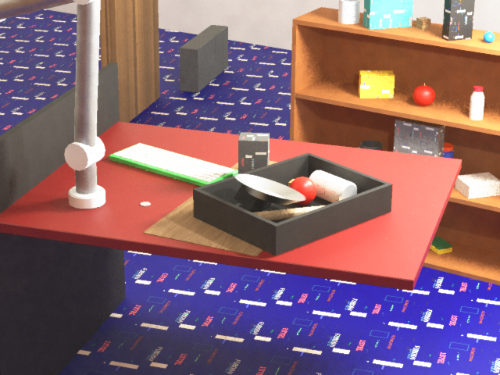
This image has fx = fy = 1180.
Operator: Compute the depth of the plate at (269,190) in camera coordinates.
Robot: 2.95 metres
Operator: the depth at the can at (332,187)?
Robot: 2.99 metres
Operator: Estimate the camera's range to point (76,94).
Robot: 2.90 metres
Operator: does the box at (253,151) sit further than 7 metres away from the lens
Reply YES or NO.
Robot: NO
Operator: Need the closer of point (421,150) and point (290,181) to the camera.
Robot: point (290,181)
Operator: Does point (329,209) or point (338,126) sit farther from the camera?
Robot: point (338,126)
Operator: What distance is the keyboard at (173,165) from the camera at?
Robot: 3.24 metres
